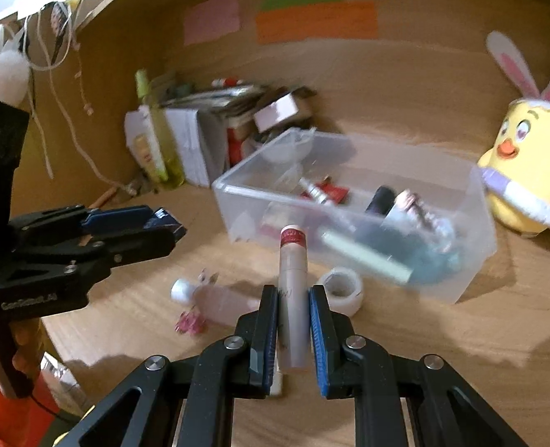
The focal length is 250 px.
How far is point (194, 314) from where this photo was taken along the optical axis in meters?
0.21

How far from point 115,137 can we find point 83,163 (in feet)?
0.28

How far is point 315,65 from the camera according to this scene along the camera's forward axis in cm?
36.0

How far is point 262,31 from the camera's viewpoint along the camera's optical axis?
0.35 metres

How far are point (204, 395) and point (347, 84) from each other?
428 millimetres

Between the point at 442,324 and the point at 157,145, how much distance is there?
0.45 metres

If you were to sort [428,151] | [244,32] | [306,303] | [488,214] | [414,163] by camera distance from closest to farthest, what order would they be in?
[306,303] < [488,214] < [428,151] < [414,163] < [244,32]

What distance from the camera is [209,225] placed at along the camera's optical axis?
32.7 centimetres

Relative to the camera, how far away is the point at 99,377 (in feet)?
0.55

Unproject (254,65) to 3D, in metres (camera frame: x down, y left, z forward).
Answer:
(-0.292, 0.041, 0.404)

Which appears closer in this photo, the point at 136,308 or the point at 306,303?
the point at 306,303

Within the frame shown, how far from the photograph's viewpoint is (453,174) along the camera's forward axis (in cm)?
25.2

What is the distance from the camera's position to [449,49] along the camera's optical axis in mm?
237

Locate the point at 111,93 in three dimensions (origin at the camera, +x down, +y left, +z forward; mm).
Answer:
(-264, 334, 388)

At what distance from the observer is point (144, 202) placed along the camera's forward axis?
412 millimetres

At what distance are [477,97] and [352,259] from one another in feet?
1.06

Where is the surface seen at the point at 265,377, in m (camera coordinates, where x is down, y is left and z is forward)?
(0.044, 0.003, 0.063)

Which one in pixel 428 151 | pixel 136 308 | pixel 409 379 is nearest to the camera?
pixel 409 379

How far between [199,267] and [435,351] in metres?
0.25

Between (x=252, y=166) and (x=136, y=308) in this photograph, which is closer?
(x=136, y=308)

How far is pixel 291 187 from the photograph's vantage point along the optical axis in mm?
361

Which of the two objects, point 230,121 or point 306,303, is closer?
point 306,303

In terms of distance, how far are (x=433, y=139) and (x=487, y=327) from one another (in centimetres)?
30.2
